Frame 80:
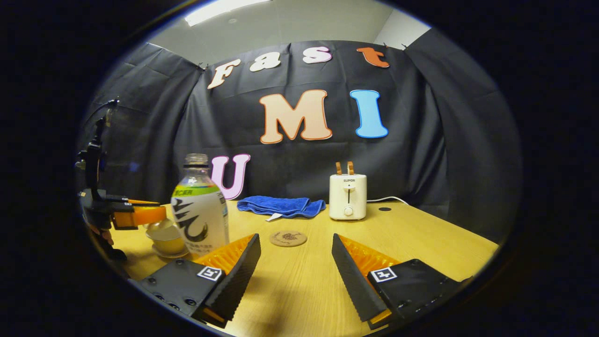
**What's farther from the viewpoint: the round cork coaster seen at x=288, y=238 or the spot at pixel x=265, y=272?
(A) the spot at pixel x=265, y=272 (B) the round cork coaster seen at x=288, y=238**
B

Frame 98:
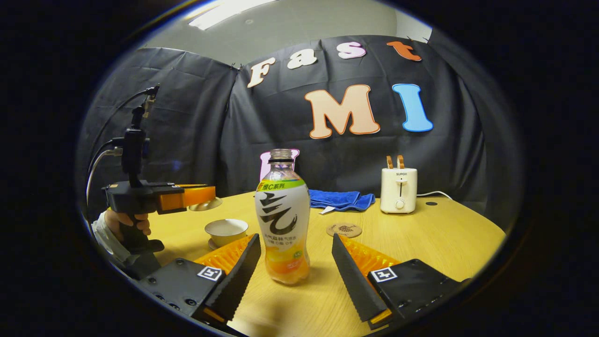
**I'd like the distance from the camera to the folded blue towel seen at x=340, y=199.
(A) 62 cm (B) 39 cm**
A

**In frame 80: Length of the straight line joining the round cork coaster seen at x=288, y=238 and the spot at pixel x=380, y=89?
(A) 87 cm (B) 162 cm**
A

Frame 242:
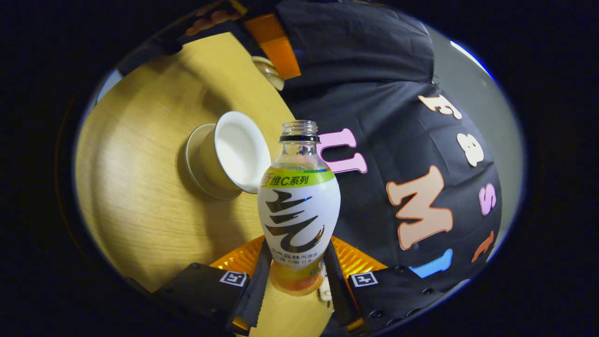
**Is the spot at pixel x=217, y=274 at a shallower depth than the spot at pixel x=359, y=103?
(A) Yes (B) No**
A

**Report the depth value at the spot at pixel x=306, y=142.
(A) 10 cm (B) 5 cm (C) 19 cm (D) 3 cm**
A

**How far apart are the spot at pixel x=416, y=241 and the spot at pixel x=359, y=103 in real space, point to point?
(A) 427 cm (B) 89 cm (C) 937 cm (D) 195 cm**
B

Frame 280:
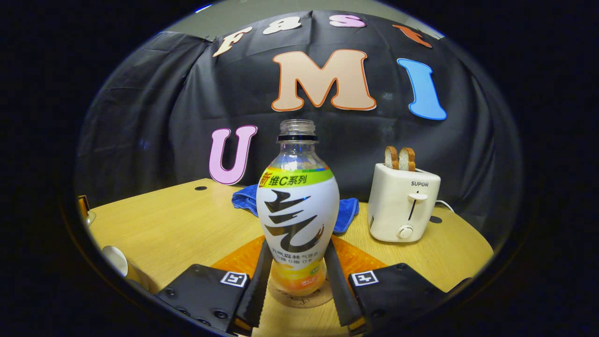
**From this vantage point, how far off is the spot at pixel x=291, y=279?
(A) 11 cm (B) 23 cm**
A

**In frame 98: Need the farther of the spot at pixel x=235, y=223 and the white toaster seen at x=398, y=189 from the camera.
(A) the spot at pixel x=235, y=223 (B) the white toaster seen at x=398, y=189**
B

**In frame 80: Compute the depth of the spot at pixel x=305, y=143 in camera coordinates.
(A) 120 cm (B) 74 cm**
B

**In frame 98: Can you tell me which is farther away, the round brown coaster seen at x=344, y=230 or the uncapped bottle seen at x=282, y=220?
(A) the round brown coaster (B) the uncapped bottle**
A

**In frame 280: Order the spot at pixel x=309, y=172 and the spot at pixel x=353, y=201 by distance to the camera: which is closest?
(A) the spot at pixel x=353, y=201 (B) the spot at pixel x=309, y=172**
B

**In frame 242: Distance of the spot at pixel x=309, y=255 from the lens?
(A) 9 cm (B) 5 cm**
A

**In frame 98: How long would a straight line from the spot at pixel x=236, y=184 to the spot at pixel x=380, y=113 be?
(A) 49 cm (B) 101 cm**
B

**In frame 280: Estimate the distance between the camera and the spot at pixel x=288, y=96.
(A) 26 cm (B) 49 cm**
B

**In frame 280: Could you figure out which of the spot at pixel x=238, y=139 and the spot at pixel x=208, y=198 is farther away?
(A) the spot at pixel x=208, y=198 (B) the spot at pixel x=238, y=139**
B

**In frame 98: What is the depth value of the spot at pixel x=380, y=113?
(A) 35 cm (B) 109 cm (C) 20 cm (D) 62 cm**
D

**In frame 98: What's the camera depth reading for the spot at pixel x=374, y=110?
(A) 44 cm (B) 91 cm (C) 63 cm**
C

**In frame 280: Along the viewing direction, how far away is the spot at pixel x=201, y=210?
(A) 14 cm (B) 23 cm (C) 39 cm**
C

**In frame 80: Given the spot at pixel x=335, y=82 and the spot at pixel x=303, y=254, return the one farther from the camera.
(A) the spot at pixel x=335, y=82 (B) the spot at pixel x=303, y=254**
A

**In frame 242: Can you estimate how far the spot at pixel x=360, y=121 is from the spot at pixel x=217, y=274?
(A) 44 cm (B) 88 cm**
B

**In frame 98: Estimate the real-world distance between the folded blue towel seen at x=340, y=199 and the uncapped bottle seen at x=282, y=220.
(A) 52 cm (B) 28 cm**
A

